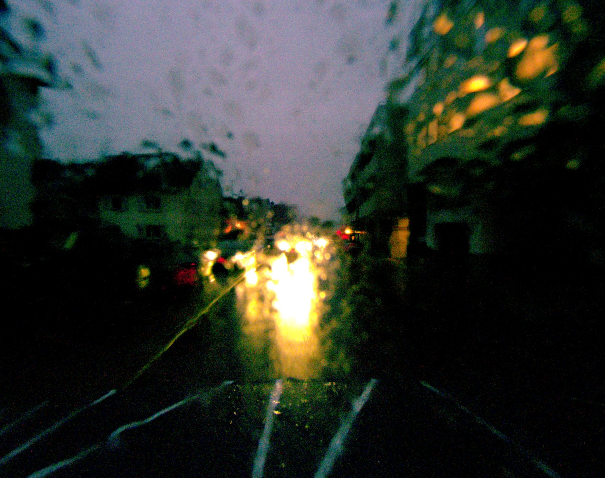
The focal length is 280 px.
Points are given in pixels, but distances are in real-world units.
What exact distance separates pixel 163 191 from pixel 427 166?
2036 cm

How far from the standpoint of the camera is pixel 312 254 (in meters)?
28.4

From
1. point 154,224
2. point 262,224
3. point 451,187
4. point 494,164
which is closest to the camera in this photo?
point 494,164

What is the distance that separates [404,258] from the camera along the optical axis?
22698 mm

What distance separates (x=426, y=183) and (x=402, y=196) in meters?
6.19

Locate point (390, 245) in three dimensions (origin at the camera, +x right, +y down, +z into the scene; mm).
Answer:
(6912, 536, 23215)

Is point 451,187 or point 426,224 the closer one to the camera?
point 451,187

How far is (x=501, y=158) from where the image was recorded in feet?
31.1

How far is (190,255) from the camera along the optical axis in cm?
644

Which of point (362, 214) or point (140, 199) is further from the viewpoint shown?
point (362, 214)

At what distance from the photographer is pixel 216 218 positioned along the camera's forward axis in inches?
1200

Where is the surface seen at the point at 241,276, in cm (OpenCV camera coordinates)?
(-277, 169, 1219)

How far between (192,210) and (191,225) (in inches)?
81.6

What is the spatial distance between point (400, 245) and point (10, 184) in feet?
73.4

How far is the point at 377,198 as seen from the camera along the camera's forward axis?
65.9ft

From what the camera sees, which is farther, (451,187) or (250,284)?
(451,187)

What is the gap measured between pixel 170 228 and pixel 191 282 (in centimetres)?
1908

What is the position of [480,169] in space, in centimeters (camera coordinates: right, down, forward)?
(638, -250, 1074)

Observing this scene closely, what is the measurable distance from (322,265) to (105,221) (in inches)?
795

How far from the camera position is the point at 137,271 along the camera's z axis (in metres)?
4.22

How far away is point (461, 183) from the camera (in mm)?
11767

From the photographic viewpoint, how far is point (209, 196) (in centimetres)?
2878

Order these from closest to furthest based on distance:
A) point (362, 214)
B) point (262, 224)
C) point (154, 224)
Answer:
point (154, 224) < point (362, 214) < point (262, 224)
